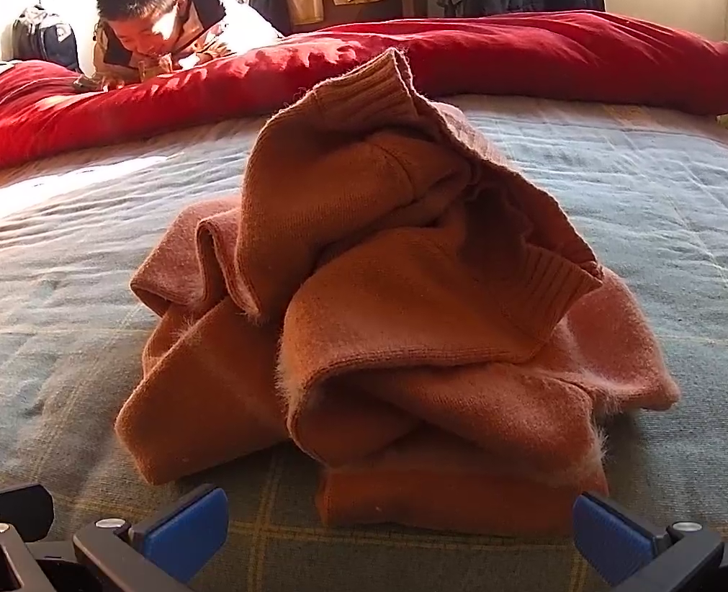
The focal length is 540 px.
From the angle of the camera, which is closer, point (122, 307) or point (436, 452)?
point (436, 452)

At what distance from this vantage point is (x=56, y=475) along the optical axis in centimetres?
27.9

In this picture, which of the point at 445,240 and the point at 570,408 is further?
the point at 445,240

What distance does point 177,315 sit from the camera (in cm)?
28.5

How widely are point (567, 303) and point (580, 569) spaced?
13.3 cm

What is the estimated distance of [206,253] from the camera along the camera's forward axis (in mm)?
269

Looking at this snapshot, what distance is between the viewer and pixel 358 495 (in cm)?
22.9

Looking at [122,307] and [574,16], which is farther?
[574,16]

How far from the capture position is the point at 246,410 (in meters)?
0.252

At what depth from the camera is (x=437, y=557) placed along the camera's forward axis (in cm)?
21.8

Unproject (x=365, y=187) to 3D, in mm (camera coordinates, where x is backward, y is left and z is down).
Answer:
(-252, 0, -52)

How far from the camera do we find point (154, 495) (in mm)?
265

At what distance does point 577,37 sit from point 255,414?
913 mm

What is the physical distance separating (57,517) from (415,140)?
286 mm

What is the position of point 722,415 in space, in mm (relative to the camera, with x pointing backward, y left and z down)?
(-267, -218, 66)

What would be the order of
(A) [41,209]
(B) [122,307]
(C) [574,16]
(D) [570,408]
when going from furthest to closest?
(C) [574,16]
(A) [41,209]
(B) [122,307]
(D) [570,408]

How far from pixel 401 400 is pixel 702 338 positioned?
0.244m

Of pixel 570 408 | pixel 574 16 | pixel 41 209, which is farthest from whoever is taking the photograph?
pixel 574 16

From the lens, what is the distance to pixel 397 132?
0.847 feet

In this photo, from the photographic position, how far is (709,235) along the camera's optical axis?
1.446 ft

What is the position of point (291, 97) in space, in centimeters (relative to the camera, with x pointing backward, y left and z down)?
(-87.3, 12.7, -34.2)

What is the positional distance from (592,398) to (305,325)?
13.0 centimetres

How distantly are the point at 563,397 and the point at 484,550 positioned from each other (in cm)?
7.8
